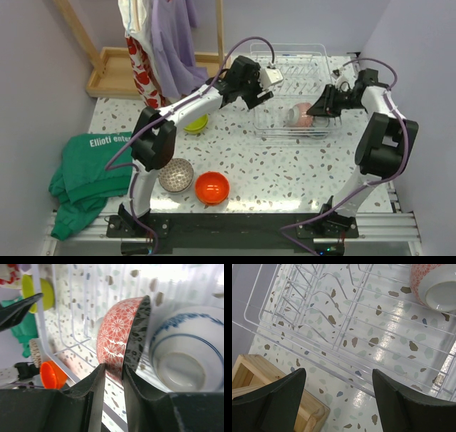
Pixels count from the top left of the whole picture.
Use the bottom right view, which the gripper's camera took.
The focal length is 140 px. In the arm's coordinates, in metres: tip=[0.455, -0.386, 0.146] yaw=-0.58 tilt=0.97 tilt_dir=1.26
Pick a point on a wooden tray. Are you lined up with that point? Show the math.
Wooden tray: at (253, 372)
Spot straight below the gripper: (364, 366)
Gap right in the image ≈ -0.226 m
Gap up in the image ≈ -0.016 m
Image right, in the arm's axes = (cos(yaw), sin(yaw)) = (cos(-0.58), sin(-0.58)) = (0.836, -0.548)
Image up, in the arm's axes = (-sin(yaw), cos(yaw)) = (0.548, 0.836)
Move = gap right · image right + gap up · image up = -0.226 · (0.836, -0.548) + (-0.016) · (0.548, 0.836) = (-0.198, 0.110) m
Goal = tip + move = (0.455, -0.386) + (-0.198, 0.110) = (0.257, -0.276) m
Length of the move = √((-0.198)² + 0.110²) = 0.227 m
Lined up (within 0.02 m)? 0.227 ≥ 0.02, so no
